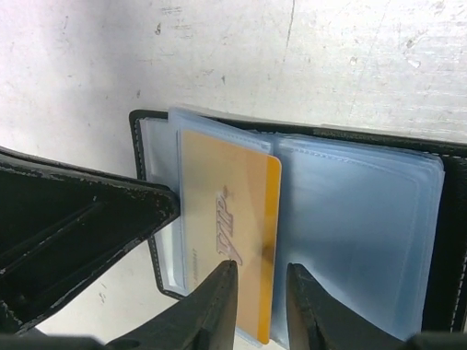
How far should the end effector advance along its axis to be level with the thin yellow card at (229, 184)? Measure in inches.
approximately 1.4 in

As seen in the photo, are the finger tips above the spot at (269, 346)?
yes

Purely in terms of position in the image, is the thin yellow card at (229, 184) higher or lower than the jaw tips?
higher

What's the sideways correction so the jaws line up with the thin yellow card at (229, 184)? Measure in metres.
left by 0.013 m

